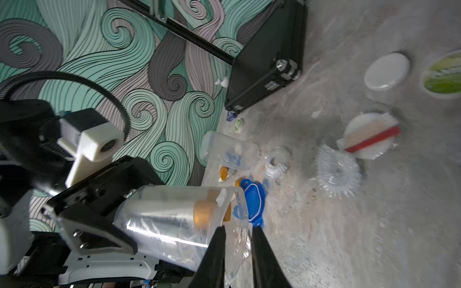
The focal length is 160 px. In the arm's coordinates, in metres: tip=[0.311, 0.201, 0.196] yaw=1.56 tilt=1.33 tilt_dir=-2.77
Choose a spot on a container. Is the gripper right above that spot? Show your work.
Container: pixel (170, 218)
Spot straight below the gripper: (383, 255)
Error right in the picture ≈ -0.092 m
Error up in the picture ≈ 0.025 m
Picture right, in the arm's axes = (cos(yaw), sin(yaw)) = (cos(1.56), sin(1.56)) = (0.011, 1.000)
Picture up, in the arm's axes = (-sin(yaw), cos(yaw)) = (-1.000, 0.011)
Move = error right * picture right + error up * picture up = -0.092 * (0.011, 1.000) + 0.025 * (-1.000, 0.011) = (-0.026, -0.092) m
Goal = tip + move = (0.311, 0.201) + (-0.026, -0.092) = (0.285, 0.109) m
Length of the move = sqrt((-0.026)^2 + (-0.092)^2) = 0.096 m
Lined up (within 0.02 m)? 0.096 >= 0.02, so no
